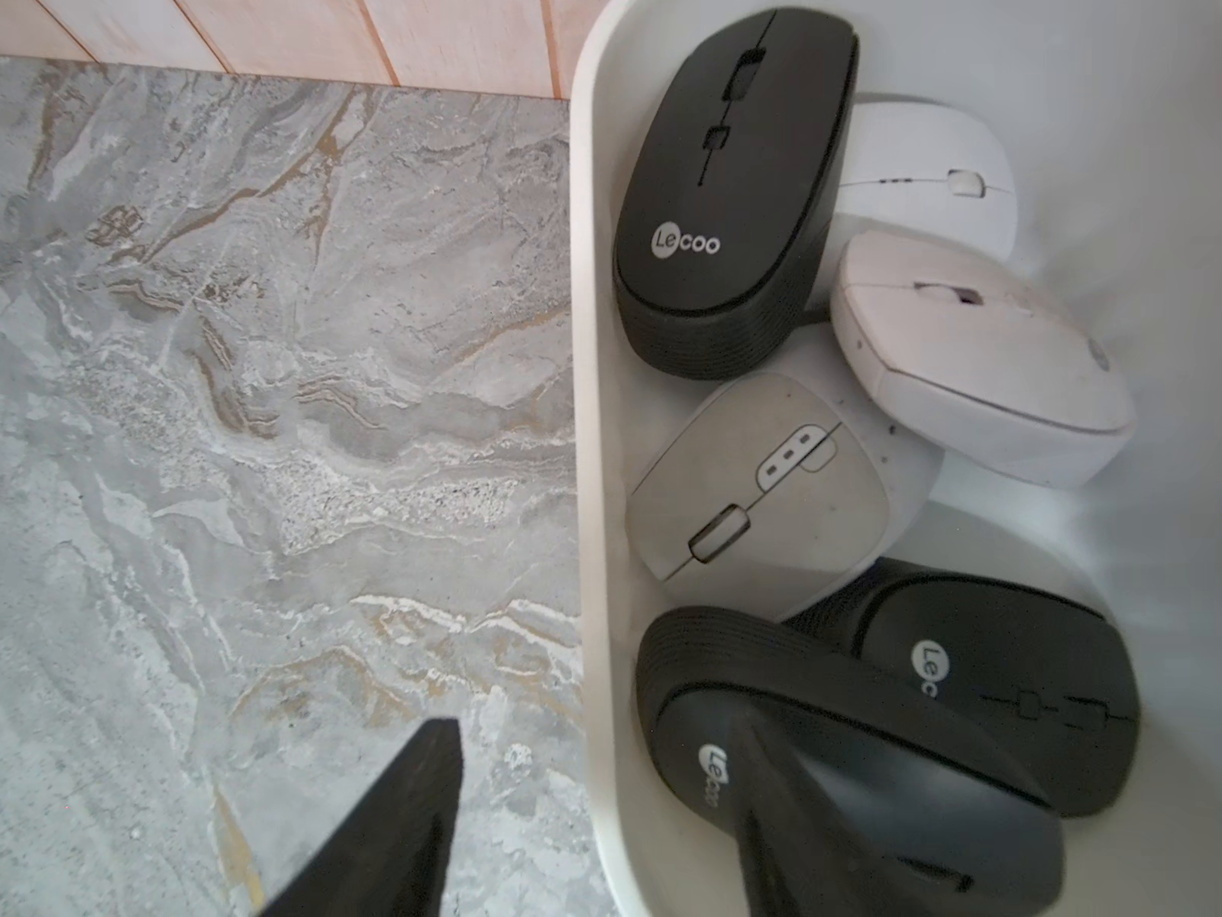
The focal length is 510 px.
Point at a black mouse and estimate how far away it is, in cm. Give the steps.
Location: (1012, 654)
Opposite edges: (870, 567), (1134, 752)
Span in pixels = √((1134 − 870)² + (752 − 567)²) = 322 px
Actual span ≈ 8.6 cm
Distance from the camera = focal length × actual span ÷ span in pixels = 510 × 8.6 ÷ 322 = 13.6 cm
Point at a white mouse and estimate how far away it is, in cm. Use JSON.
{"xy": [788, 482], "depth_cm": 13.8}
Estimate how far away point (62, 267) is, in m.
0.21
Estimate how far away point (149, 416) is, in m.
0.20
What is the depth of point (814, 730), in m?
0.11
